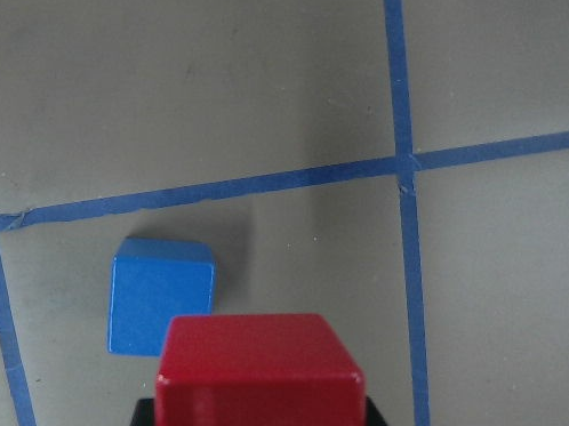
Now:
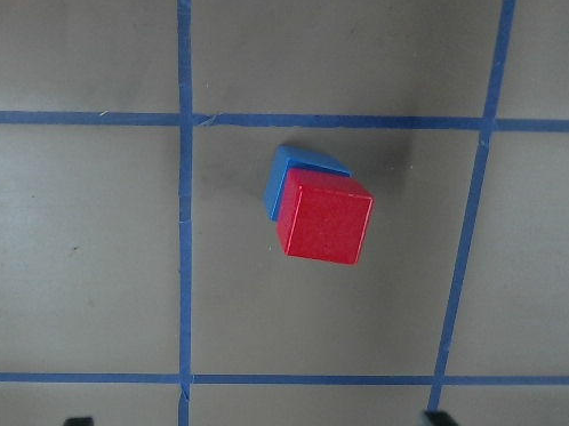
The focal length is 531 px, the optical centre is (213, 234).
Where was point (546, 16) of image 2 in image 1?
[447, 10]
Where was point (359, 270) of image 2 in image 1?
hidden
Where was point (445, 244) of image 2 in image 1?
[389, 337]
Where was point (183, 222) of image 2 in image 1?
[11, 368]
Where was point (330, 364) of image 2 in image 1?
out of view
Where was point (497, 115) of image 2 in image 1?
[415, 150]
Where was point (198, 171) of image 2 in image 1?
[17, 294]
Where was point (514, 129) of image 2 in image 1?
[444, 164]
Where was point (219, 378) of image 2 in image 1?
out of view
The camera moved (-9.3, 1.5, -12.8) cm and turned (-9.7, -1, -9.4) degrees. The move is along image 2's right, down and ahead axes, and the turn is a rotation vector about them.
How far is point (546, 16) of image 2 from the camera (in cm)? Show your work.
Same point in image 1: (447, 10)
Lens distortion: small
With the camera's turn undone = (447, 10) rotated by (9.7, 1, 9.4) degrees = (524, -59)
Disparity in y = -59 - 16 = -75 px
Pixels from centre = -59 - 234 = -293 px
Depth = (focal length * move down - pixels from centre * move ahead) / disparity = (531 * 1.5 - (-293) * (-12.8)) / (-75) = (796.5 - 3750.4) / (-75) = -2953.9 / (-75) = 39.4 cm
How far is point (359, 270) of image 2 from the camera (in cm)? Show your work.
Same point in image 1: hidden, so can't triangulate
Depth: about 46.0 cm
